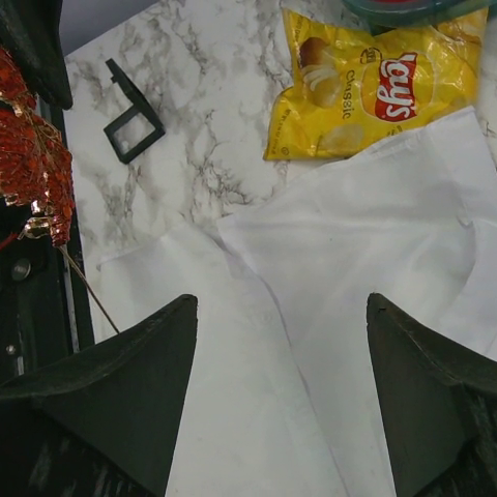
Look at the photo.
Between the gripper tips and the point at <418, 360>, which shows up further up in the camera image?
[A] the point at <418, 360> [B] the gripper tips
B
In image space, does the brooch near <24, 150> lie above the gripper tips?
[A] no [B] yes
B
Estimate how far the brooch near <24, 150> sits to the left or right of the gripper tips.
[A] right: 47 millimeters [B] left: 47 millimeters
B
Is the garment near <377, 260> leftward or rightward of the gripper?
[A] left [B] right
B
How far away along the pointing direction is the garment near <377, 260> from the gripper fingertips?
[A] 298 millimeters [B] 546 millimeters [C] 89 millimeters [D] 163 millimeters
D
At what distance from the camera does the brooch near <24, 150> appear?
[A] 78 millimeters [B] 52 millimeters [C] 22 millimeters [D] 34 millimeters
A
